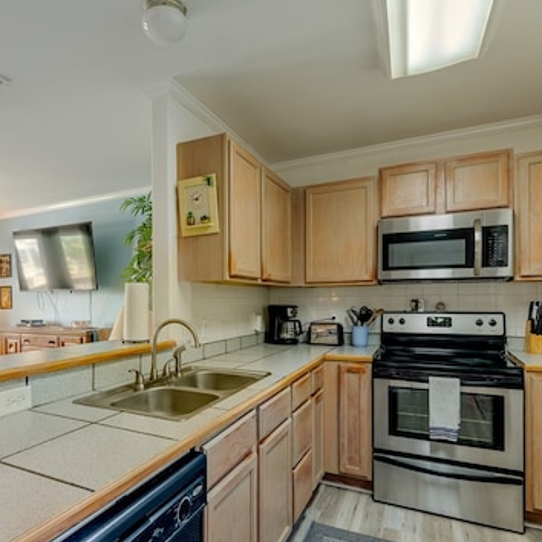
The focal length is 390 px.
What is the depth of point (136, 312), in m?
1.99
